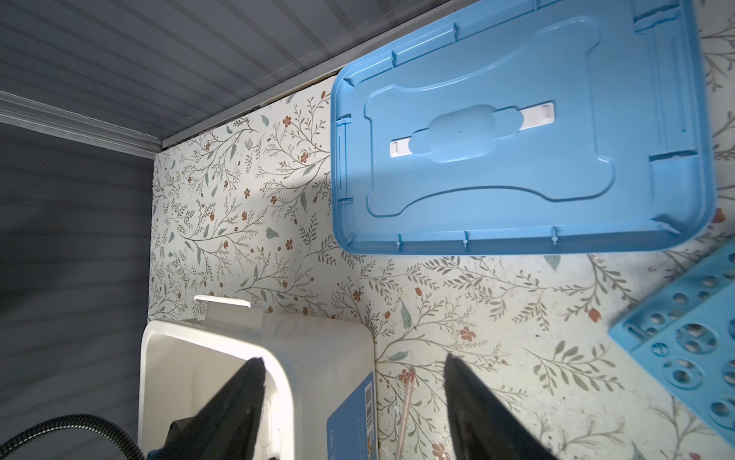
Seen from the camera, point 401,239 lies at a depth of 31.7 cm.
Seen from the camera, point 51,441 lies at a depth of 54.9 cm.
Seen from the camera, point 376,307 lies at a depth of 33.2 cm.
